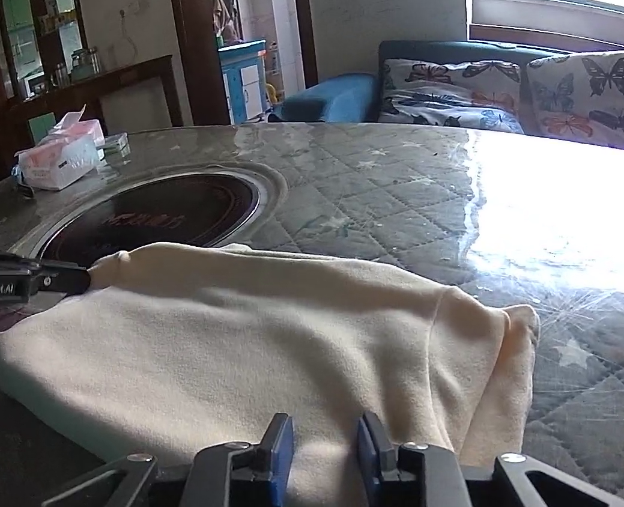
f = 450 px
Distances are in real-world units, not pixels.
How long would a straight line from point x=325, y=0 to point x=177, y=118 be?
Close to 4.0 feet.

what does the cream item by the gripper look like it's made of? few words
Soft, fleecy fabric

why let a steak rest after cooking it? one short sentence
Resting lets the juices settle so less runs out when you cut it.

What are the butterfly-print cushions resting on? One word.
Sofa

Need to know the nearer one: the cream garment at pixel x=228, y=348 or point x=325, y=0.
The cream garment at pixel x=228, y=348, it seems.

Report the point-to-point distance between point x=153, y=89 and the cream garment at pixel x=228, y=348.
Roughly 9.2 feet.

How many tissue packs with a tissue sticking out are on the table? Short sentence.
There is one tissue pack with a tissue sticking out.

What distance separates point x=138, y=89 from point x=409, y=293?
I'd say 9.3 feet.

